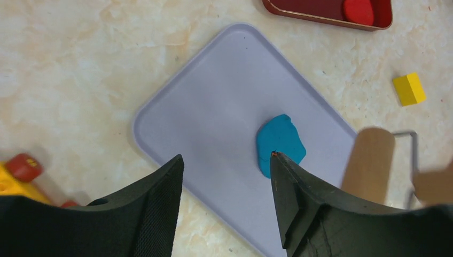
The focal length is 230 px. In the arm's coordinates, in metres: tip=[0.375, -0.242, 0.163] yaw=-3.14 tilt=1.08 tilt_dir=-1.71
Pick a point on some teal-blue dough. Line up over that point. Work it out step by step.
Teal-blue dough: at (277, 136)
Where the gripper would land: (200, 165)
Error right in the image ~ 0.097 m
Error up in the image ~ 0.038 m
Image right, in the arm's axes = (cos(yaw), sin(yaw)) = (cos(-3.14), sin(-3.14)) = (-1.000, -0.002)
Image up, in the arm's axes = (-sin(yaw), cos(yaw)) = (0.002, -1.000)
Move = error right * image right + error up * image up = 0.097 * (-1.000, -0.002) + 0.038 * (0.002, -1.000) = (-0.097, -0.038) m
Target = tip + move = (0.375, -0.242) + (-0.097, -0.038) = (0.278, -0.280) m
Distance to move = sqrt((-0.097)**2 + (-0.038)**2) = 0.104 m
Lined up before the move (within 0.02 m)? 0.104 >= 0.02, so no
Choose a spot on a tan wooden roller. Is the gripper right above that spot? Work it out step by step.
Tan wooden roller: at (367, 174)
Where the gripper would land: (200, 165)
Error right in the image ~ 0.110 m
Error up in the image ~ -0.010 m
Image right, in the arm's axes = (cos(yaw), sin(yaw)) = (cos(-3.14), sin(-3.14)) = (-1.000, -0.002)
Image up, in the arm's axes = (-sin(yaw), cos(yaw)) = (0.002, -1.000)
Move = error right * image right + error up * image up = 0.110 * (-1.000, -0.002) + (-0.010) * (0.002, -1.000) = (-0.110, 0.010) m
Target = tip + move = (0.375, -0.242) + (-0.110, 0.010) = (0.265, -0.232) m
Distance to move = sqrt((-0.110)**2 + 0.010**2) = 0.110 m
Lined up (within 0.02 m)? 0.110 >= 0.02, so no
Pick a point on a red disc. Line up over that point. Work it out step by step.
Red disc: at (22, 166)
Where the gripper would land: (200, 165)
Error right in the image ~ -0.172 m
Error up in the image ~ -0.004 m
Image right, in the arm's axes = (cos(yaw), sin(yaw)) = (cos(-3.14), sin(-3.14)) = (-1.000, -0.002)
Image up, in the arm's axes = (-sin(yaw), cos(yaw)) = (0.002, -1.000)
Move = error right * image right + error up * image up = -0.172 * (-1.000, -0.002) + (-0.004) * (0.002, -1.000) = (0.172, 0.004) m
Target = tip + move = (0.375, -0.242) + (0.172, 0.004) = (0.547, -0.238) m
Distance to move = sqrt(0.172**2 + 0.004**2) = 0.172 m
Lined up before the move (within 0.02 m)? 0.172 >= 0.02, so no
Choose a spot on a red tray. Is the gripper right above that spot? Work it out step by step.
Red tray: at (320, 10)
Where the gripper would land: (200, 165)
Error right in the image ~ 0.184 m
Error up in the image ~ 0.246 m
Image right, in the arm's axes = (cos(yaw), sin(yaw)) = (cos(-3.14), sin(-3.14)) = (-1.000, -0.002)
Image up, in the arm's axes = (-sin(yaw), cos(yaw)) = (0.002, -1.000)
Move = error right * image right + error up * image up = 0.184 * (-1.000, -0.002) + 0.246 * (0.002, -1.000) = (-0.184, -0.246) m
Target = tip + move = (0.375, -0.242) + (-0.184, -0.246) = (0.191, -0.488) m
Distance to move = sqrt((-0.184)**2 + (-0.246)**2) = 0.307 m
Lined up (within 0.02 m)? 0.307 >= 0.02, so no
